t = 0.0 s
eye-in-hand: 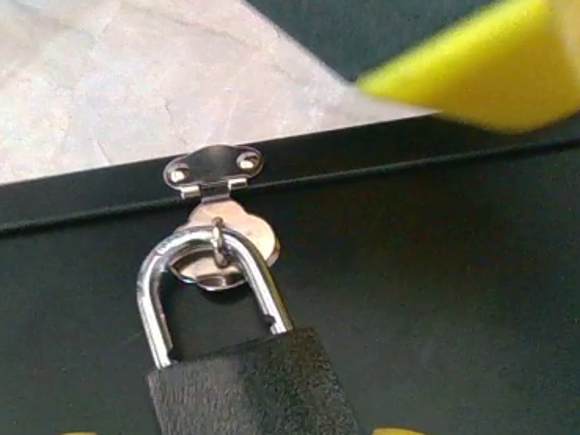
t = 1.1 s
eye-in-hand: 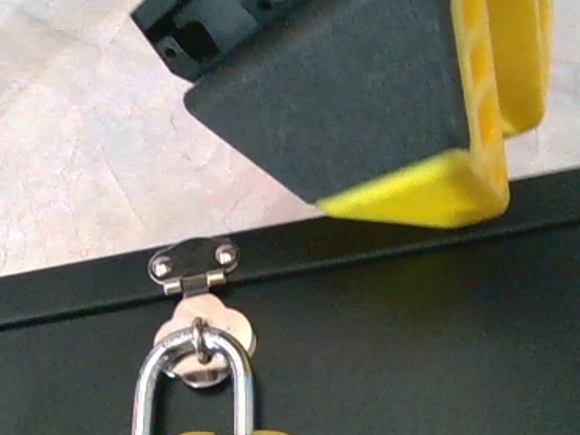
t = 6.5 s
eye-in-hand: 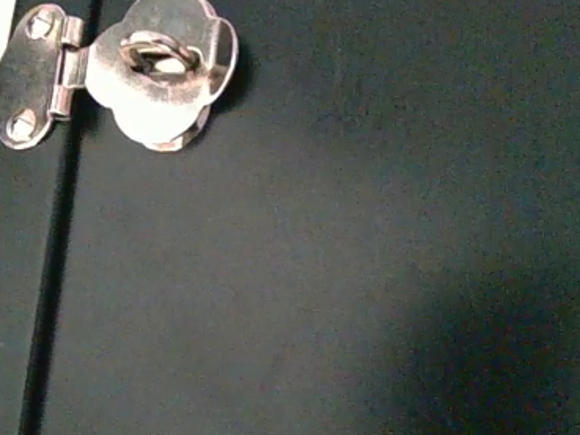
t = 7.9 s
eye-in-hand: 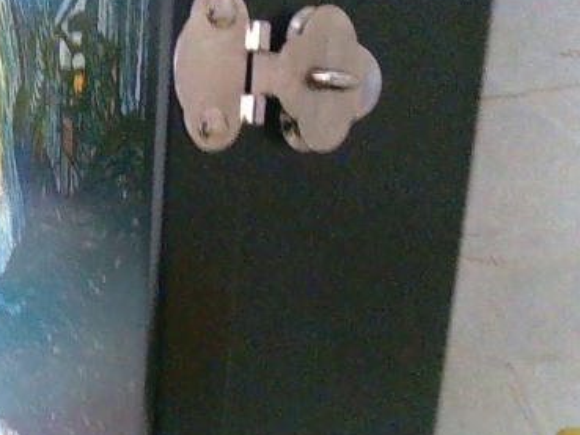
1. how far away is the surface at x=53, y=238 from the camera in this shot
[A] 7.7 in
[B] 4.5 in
B
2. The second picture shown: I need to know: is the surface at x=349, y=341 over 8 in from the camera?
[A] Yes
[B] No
B
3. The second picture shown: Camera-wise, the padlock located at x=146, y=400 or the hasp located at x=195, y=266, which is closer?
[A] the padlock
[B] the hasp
A
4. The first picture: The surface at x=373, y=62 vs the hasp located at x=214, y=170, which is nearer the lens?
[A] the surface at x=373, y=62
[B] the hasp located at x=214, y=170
A
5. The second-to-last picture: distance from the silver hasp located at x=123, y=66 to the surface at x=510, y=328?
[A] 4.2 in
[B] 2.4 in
B
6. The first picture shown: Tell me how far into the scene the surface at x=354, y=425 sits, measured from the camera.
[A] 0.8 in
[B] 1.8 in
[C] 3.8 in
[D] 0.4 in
C
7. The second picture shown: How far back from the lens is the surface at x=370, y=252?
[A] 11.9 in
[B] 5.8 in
B
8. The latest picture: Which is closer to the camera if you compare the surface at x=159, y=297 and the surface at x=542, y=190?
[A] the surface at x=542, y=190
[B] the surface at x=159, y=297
B
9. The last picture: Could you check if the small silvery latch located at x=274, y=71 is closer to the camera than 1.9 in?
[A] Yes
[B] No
B
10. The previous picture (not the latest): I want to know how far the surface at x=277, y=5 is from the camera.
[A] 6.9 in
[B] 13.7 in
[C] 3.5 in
C
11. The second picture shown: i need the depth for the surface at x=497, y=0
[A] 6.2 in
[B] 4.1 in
A
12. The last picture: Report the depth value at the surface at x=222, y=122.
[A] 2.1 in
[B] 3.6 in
B
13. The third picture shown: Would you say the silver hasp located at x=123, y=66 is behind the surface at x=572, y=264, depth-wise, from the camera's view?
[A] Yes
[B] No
A
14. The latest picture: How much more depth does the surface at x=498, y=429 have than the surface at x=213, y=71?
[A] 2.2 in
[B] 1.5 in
A
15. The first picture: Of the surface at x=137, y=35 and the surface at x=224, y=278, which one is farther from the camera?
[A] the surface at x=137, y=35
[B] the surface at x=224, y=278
A
